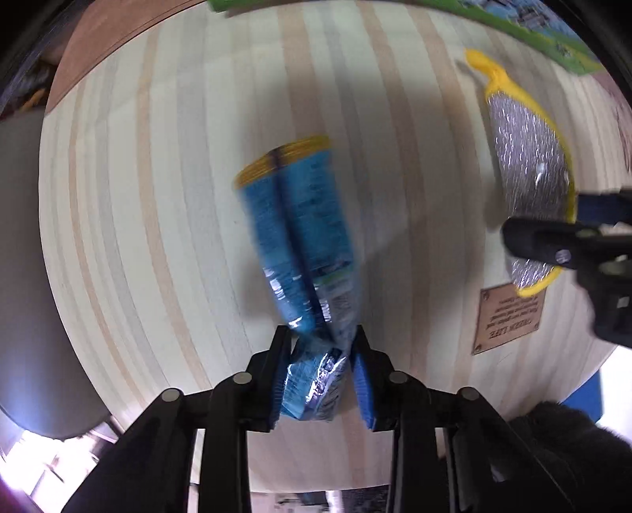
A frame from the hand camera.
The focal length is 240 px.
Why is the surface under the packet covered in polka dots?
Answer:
It isn't; it has stripes.
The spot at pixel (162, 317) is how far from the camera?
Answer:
approximately 11.0 centimetres
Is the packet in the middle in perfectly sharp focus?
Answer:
No, it looks somewhat blurry.
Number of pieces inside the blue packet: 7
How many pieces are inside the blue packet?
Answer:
There are 7 pieces inside the blue packet.
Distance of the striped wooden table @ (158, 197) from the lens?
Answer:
approximately 9.5 centimetres
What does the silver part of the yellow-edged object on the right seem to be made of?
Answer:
Shiny, crinkly foil-like material
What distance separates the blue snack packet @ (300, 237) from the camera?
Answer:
approximately 8.8 centimetres
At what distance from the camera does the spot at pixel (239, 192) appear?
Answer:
approximately 8.9 centimetres
